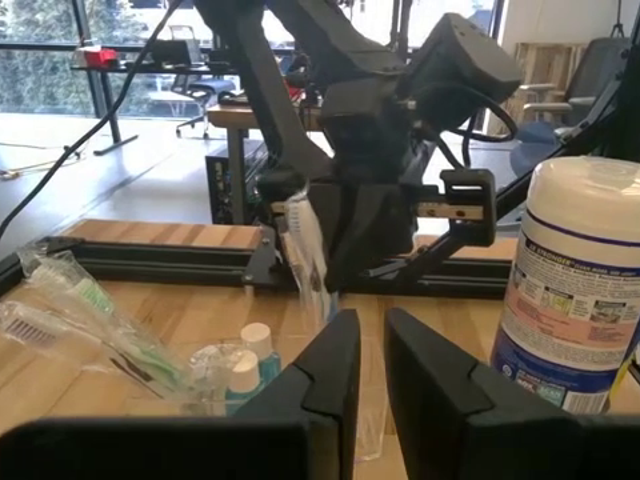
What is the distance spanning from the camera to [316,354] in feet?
0.255

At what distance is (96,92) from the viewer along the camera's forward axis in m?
4.258

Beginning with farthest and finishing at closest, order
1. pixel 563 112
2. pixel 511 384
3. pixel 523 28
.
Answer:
pixel 523 28 > pixel 563 112 > pixel 511 384

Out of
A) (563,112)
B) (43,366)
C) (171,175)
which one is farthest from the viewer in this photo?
(171,175)

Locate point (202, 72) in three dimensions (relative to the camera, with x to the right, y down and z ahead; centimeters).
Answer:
(-97.4, -138.7, 361.4)

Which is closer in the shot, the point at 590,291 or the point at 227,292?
the point at 590,291

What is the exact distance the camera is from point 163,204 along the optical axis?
2980 millimetres

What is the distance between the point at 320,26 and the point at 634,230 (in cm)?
31.0

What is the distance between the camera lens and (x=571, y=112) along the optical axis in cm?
243.6

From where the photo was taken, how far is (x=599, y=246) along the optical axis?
0.288 metres

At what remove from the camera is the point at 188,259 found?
0.610 m

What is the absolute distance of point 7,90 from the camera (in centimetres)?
440.1

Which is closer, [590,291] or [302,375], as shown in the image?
[302,375]

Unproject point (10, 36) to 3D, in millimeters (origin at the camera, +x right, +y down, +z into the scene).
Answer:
(-2940, -1932, 4180)

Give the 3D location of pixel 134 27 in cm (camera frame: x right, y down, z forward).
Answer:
(-168.6, -193.3, 396.9)

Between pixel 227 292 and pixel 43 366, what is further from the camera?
pixel 227 292

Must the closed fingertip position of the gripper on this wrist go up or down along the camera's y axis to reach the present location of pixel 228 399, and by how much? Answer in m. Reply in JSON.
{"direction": "down", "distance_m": 0.091}

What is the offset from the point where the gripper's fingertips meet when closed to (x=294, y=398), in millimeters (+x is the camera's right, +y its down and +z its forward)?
(-18, 3, -47)

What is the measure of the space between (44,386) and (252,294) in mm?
234

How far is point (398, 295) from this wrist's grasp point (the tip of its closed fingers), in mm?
451

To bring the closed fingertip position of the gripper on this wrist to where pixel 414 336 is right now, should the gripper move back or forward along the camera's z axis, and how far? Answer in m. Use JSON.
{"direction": "back", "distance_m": 0.023}

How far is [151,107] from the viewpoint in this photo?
434.7 centimetres

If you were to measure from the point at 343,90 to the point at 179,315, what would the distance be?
0.333m

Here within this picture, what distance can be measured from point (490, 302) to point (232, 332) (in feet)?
1.036

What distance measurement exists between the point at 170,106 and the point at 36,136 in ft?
4.161

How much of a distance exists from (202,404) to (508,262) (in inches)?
17.78

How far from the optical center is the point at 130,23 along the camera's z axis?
396.4cm
